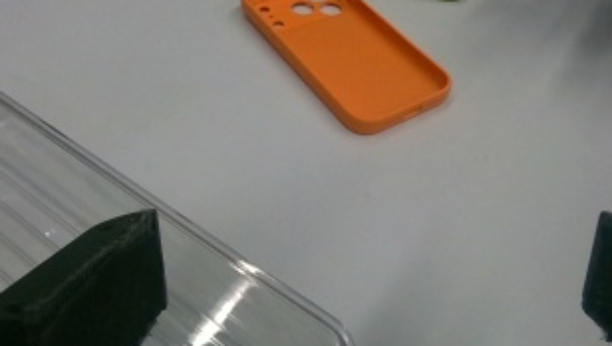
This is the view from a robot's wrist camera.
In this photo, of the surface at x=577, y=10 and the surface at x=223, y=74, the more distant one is the surface at x=577, y=10.
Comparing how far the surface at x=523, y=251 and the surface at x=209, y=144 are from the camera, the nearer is the surface at x=523, y=251.
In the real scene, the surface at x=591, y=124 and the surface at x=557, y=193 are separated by 7 cm, point to point.
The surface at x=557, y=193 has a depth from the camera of 22 cm.
